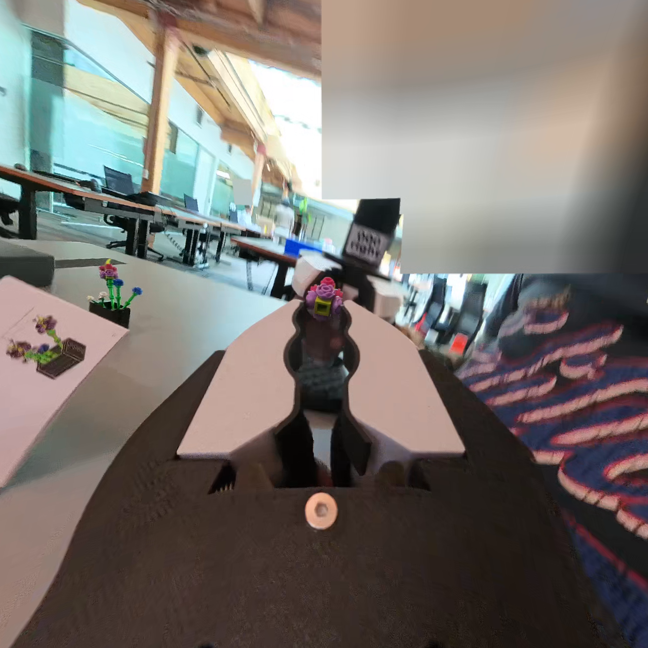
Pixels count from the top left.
Is the grey table near x=196, y=315 nearer the camera than the open instruction booklet near x=38, y=368, or is it the reverse? Use a full sentence.
=> Of the two, the grey table near x=196, y=315 and the open instruction booklet near x=38, y=368, the one nearest the camera is the open instruction booklet.
When you look at this photo, can you tell me which of the two, point x=50, y=194 or point x=82, y=42, is positioned farther away from the camera that took it? Use a full sentence.
=> Of point x=50, y=194 and point x=82, y=42, the one with the larger depth is point x=50, y=194.
Looking at this photo, what's the depth of point x=545, y=468 in cm? No need to be exact. Tell me briefly.
=> Along the camera's viewing axis, point x=545, y=468 is 13 cm out.
distance camera point x=41, y=145
Use cm. No need to be exact. Tell me briefly.
=> The camera sees point x=41, y=145 at a depth of 403 cm.
